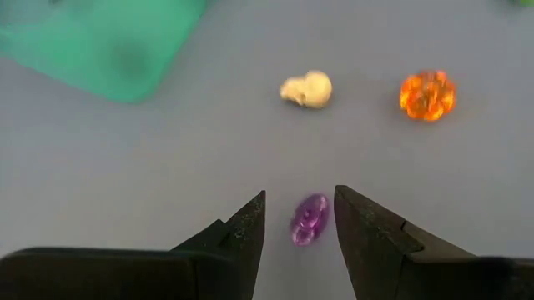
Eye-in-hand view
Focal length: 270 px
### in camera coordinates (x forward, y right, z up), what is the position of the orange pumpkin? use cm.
(12.2, 7.2, 2.7)

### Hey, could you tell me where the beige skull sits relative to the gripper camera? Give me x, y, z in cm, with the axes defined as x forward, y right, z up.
(13.0, 1.9, 3.0)

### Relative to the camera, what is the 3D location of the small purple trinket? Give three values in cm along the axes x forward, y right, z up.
(11.9, 1.8, -2.9)

